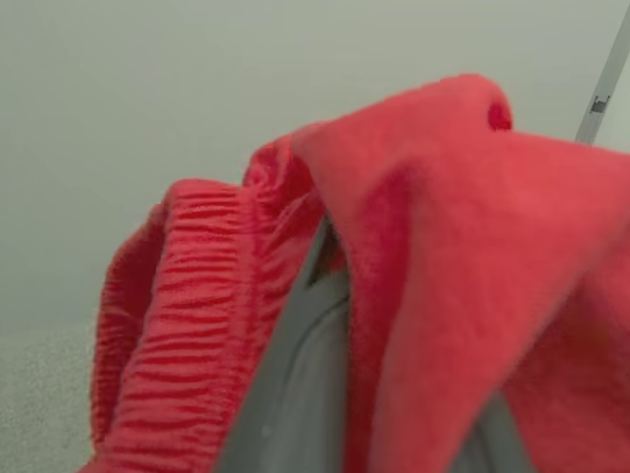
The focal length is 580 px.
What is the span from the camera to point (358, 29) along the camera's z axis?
66.3 centimetres

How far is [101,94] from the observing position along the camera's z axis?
0.56 metres

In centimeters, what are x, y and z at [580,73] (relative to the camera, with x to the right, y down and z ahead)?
(47.1, -28.7, 94.3)

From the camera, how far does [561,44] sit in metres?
0.88

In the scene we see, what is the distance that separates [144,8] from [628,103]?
2.937ft

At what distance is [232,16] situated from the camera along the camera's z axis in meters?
0.58

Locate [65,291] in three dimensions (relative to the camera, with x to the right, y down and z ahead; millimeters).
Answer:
(-268, 58, 657)

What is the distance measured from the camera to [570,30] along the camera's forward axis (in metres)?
0.87

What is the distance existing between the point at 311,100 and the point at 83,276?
32.1 centimetres

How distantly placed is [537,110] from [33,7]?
0.76m

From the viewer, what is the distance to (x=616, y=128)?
1037mm

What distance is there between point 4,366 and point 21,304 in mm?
315

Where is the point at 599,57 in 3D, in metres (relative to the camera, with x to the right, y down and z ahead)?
(0.511, -0.320, 0.948)

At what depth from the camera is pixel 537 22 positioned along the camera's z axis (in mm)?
818

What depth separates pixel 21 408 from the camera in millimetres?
317

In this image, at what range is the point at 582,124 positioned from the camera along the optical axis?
1.03 meters
